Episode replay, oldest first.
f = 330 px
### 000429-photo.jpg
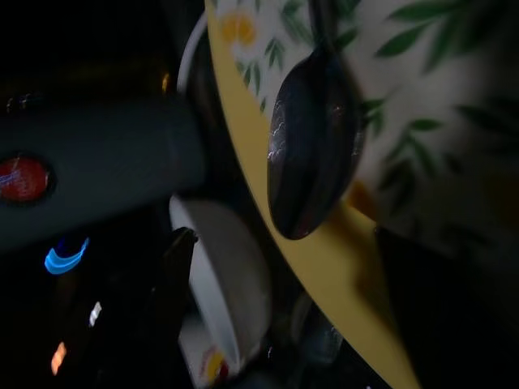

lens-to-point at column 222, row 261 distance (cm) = 24.1
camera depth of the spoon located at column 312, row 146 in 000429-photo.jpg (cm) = 9.9
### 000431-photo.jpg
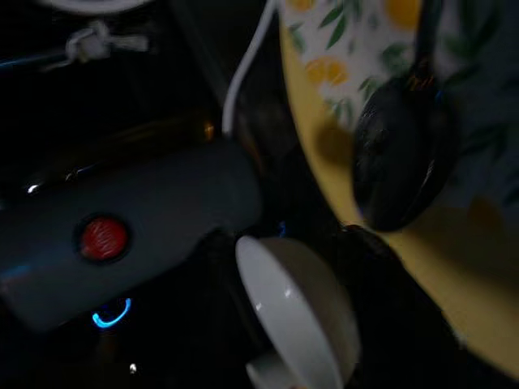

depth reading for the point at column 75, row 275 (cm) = 29.6
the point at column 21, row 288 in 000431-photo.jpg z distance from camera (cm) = 27.7
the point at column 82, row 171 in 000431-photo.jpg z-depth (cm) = 37.8
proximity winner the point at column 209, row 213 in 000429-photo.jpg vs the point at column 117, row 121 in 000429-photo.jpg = point at column 209, row 213 in 000429-photo.jpg
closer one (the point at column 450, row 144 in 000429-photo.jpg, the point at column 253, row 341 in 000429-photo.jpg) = point at column 450, row 144 in 000429-photo.jpg
